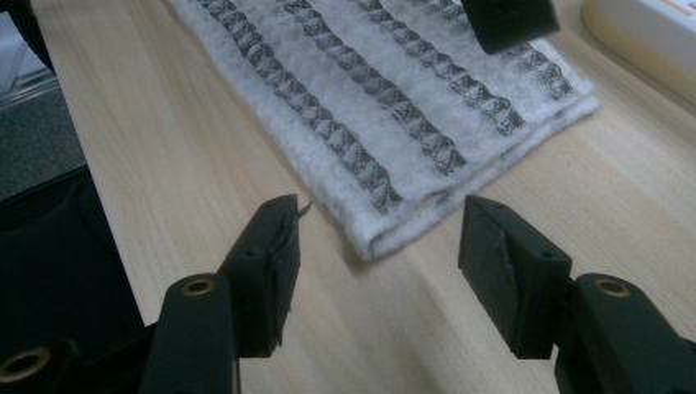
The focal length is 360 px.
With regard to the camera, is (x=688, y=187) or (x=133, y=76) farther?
(x=133, y=76)

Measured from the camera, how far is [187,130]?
15.9 centimetres

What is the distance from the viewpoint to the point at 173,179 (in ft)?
0.48

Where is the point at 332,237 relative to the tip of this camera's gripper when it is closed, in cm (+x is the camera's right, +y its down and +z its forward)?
(-1.5, 0.9, 2.5)

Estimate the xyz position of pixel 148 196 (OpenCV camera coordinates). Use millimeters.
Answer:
(-81, 0, 144)

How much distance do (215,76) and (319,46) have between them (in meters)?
0.05

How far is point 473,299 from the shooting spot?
0.13 metres

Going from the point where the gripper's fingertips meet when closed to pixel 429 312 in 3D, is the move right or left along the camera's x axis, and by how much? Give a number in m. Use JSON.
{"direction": "right", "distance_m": 0.020}

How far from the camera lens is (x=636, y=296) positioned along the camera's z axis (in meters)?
0.06

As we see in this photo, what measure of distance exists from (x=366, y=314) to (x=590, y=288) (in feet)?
0.24

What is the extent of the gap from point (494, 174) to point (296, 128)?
0.289ft

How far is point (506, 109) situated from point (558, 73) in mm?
36

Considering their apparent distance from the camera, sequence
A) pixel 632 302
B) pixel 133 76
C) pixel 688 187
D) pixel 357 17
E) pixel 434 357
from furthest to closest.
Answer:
pixel 357 17 > pixel 133 76 > pixel 688 187 > pixel 434 357 > pixel 632 302

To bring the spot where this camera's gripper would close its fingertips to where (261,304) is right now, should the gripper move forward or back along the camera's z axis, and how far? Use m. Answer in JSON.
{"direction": "back", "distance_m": 0.044}

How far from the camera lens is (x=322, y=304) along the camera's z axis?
0.12 m

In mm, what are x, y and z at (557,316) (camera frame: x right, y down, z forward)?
(42, 24, 70)

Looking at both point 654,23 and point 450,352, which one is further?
point 654,23

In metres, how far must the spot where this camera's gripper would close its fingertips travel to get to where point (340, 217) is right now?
0.03

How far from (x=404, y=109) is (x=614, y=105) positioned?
10.1 centimetres

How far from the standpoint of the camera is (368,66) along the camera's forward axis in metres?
0.18

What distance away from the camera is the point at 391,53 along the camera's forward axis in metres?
0.18

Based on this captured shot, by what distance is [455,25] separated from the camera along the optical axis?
0.622ft

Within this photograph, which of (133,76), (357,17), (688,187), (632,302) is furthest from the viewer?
(357,17)

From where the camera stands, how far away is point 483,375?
11.5cm

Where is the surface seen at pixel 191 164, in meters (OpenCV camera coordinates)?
(-0.066, -0.014, 0.151)

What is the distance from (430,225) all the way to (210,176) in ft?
0.30

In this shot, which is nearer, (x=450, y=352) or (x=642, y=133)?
(x=450, y=352)
